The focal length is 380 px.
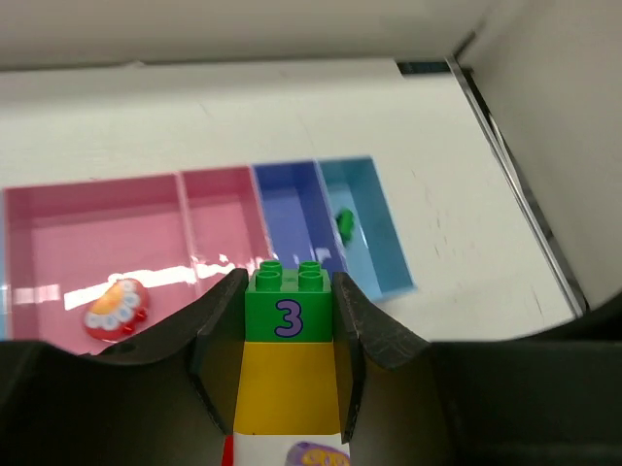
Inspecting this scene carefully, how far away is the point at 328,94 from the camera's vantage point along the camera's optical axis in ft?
1.86

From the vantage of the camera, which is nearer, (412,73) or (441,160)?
(441,160)

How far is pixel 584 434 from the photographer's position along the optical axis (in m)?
0.03

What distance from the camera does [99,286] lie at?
1.266 ft

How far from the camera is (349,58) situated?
60.9 centimetres

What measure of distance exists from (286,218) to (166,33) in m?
0.27

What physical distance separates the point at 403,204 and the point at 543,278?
0.25 m

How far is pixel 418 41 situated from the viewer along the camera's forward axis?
0.64 meters

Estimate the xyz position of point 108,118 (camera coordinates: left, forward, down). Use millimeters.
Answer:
(233, 452, -141)

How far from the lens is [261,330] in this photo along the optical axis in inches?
5.29

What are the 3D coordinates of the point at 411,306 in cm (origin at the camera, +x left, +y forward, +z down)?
(-13.8, 48.9, 8.9)

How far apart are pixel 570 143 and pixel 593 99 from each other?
0.07 m

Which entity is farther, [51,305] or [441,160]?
[441,160]

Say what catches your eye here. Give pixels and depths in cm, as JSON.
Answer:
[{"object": "containers", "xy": [293, 208], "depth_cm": 48.0}, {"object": "green lego", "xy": [345, 221], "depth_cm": 44.4}, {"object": "green brick", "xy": [287, 309], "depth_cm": 13.4}, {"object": "yellow block", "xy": [287, 389], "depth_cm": 13.3}]

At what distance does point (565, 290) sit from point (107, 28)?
72.2 centimetres

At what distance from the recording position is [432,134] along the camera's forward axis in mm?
603

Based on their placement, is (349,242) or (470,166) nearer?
(349,242)

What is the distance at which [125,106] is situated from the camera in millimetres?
464
